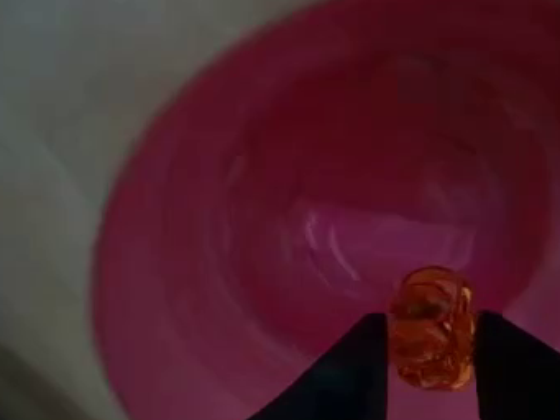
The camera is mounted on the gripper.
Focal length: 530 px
i need the depth for the point at column 271, row 87
[inches]
4.8in
Camera distance of the point at column 174, row 215? [inches]
5.3in
What's the distance to the point at column 532, row 156 from the camera position? [inches]
4.8in
Distance from the point at column 337, row 145 to the point at column 33, row 246? [inches]
3.0in
camera to the point at column 337, row 145 distance pls
[inches]
4.9in
